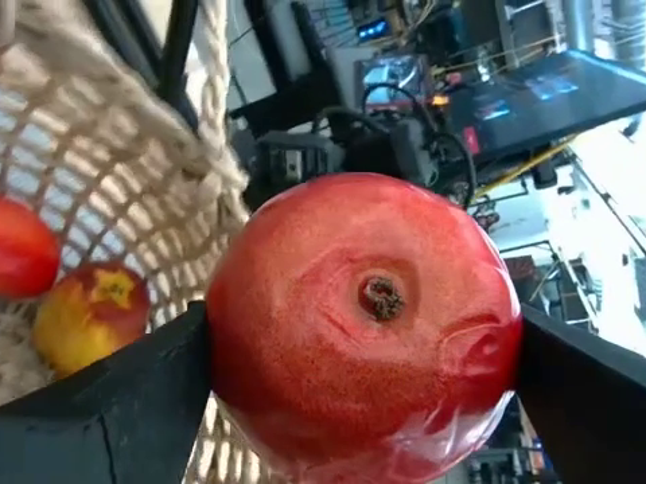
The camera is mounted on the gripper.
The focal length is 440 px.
Q1. tool tip to the red produce at (x=364, y=303), in tool frame
Give it in inches.
A1. left by 0.1, up by 0.6 and back by 0.8

